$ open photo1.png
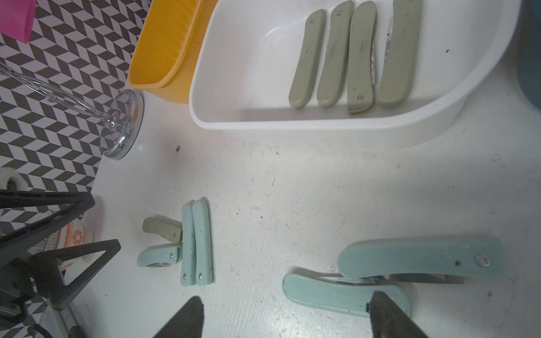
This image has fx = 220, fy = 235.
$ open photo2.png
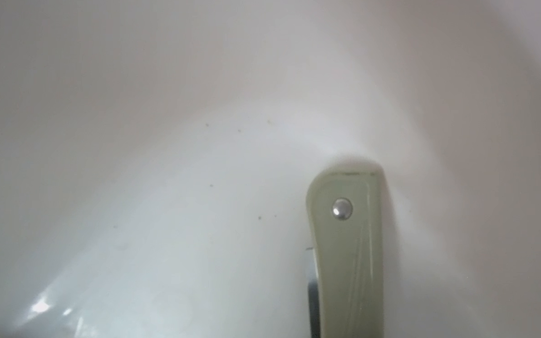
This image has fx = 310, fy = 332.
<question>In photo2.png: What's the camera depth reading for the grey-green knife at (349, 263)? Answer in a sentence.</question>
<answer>The depth of the grey-green knife at (349, 263) is 3.4 in.</answer>
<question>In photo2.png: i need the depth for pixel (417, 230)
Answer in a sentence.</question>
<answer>The image puts pixel (417, 230) at a depth of 3.8 in.</answer>
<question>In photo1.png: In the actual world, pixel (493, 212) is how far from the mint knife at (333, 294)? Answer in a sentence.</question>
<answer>A straight line from pixel (493, 212) to the mint knife at (333, 294) would be 4.5 in long.</answer>
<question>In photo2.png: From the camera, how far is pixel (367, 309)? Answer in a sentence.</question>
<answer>The depth of pixel (367, 309) is 3.3 in.</answer>
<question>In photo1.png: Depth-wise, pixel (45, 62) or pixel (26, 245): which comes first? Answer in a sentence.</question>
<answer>Of pixel (45, 62) and pixel (26, 245), the shallower in depth is pixel (26, 245).</answer>
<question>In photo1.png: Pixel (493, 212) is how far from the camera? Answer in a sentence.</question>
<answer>Relative to the camera, pixel (493, 212) sits at a depth of 5.2 in.</answer>
